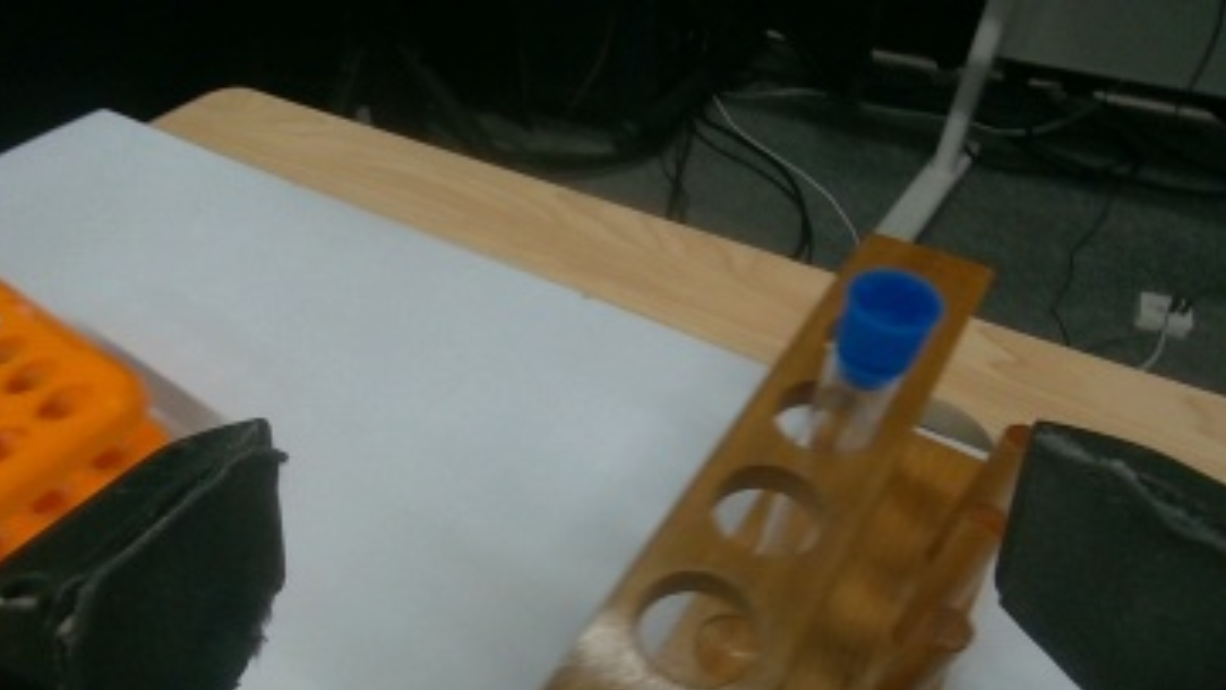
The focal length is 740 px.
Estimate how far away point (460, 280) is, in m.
0.35
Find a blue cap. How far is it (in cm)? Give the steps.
Pixel: (891, 300)
Edges: (845, 380), (909, 276)
Size in the image = √((909 - 845)² + (380 - 276)²) = 122 px
Actual size ≈ 2.2 cm
Distance from the camera = focal length · actual size / size in the image = 740 · 2.2 / 122 = 13.3 cm
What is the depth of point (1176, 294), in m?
1.23
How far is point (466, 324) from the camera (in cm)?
32.6
